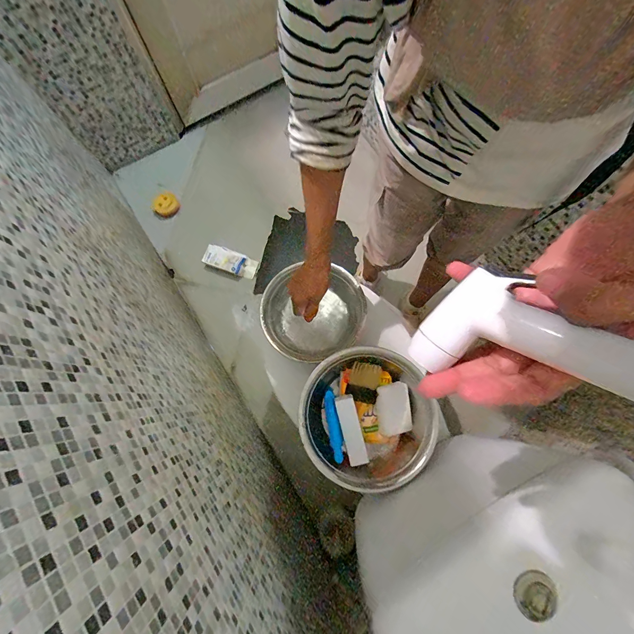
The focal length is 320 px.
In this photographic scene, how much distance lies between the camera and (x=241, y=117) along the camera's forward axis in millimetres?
1344

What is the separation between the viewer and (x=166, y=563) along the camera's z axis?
13.60 inches

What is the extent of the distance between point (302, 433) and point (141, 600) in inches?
14.09

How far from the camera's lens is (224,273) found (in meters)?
1.24

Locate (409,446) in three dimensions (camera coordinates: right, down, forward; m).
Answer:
(0.189, 0.265, 0.644)

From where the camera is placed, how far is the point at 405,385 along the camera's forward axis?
27.43 inches

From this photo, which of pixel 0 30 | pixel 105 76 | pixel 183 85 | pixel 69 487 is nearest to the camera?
pixel 69 487

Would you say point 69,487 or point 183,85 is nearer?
point 69,487

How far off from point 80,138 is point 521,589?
1.60 metres

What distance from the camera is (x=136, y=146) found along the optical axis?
1308 mm

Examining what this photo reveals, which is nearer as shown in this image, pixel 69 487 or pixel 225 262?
pixel 69 487

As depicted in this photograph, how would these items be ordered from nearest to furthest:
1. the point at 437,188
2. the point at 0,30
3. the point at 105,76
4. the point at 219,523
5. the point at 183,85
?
the point at 219,523, the point at 437,188, the point at 0,30, the point at 105,76, the point at 183,85

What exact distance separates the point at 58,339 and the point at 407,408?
2.025 ft

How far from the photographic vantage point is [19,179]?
0.56m

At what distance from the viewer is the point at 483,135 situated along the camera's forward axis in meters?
0.41

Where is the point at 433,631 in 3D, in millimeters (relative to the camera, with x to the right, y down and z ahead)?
(145, 391, 393)

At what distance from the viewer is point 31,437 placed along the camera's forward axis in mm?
283

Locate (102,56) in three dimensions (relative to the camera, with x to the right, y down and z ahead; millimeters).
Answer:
(-663, -807, 977)

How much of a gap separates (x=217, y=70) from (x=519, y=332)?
1574 mm

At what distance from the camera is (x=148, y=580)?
1.020ft

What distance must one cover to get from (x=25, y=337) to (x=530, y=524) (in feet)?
2.03

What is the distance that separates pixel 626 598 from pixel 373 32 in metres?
0.64

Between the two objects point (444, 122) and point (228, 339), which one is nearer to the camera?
point (444, 122)
